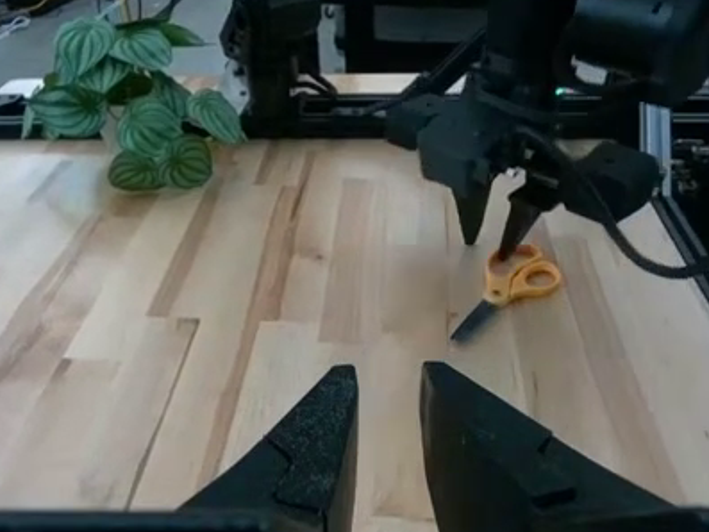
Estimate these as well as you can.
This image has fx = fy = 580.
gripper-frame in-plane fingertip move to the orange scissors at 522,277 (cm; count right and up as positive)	13, -8
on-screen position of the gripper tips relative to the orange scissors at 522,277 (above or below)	below
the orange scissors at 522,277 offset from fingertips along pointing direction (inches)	12
